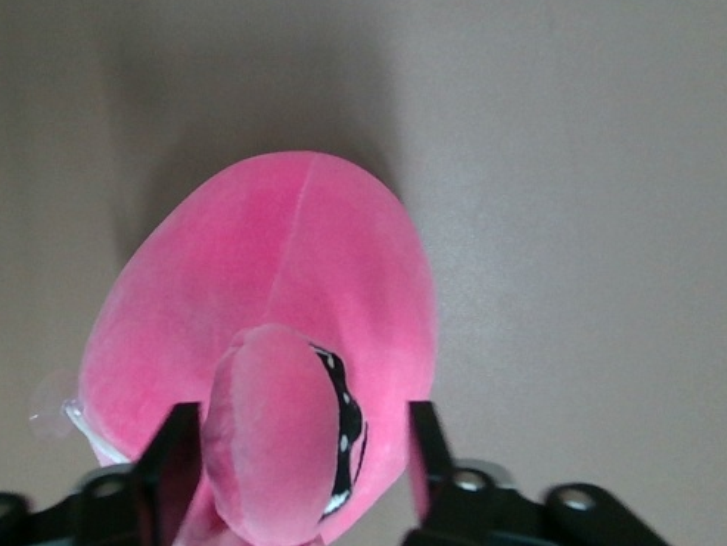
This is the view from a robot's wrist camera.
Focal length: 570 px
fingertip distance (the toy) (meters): 0.045
